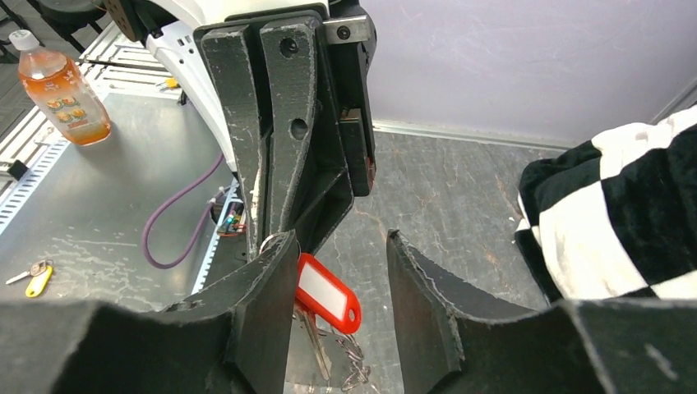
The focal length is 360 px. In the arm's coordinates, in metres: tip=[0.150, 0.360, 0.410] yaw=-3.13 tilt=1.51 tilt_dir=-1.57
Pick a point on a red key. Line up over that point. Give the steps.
Red key: pixel (327, 297)
Spot straight below the gripper: (325, 383)
Error right in the picture: about -0.006 m
Error up in the picture: about -0.017 m (measured parallel to the ground, though from here the point appears above the landing spot)
Picture right, in the arm's axes = (cos(yaw), sin(yaw)) = (cos(-3.13), sin(-3.13)) = (-1.000, -0.012)
Picture up, in the arm's axes = (-sin(yaw), cos(yaw)) = (0.012, -1.000)
Move = error right * picture right + error up * picture up = -0.006 * (-1.000, -0.012) + (-0.017) * (0.012, -1.000) = (0.006, 0.017) m
Target = tip + move = (0.150, 0.360) + (0.006, 0.017) = (0.156, 0.377) m
Length of the move = sqrt(0.006^2 + 0.017^2) = 0.018 m
Lined up to begin with (within 0.02 m)? 0.018 < 0.02, so yes
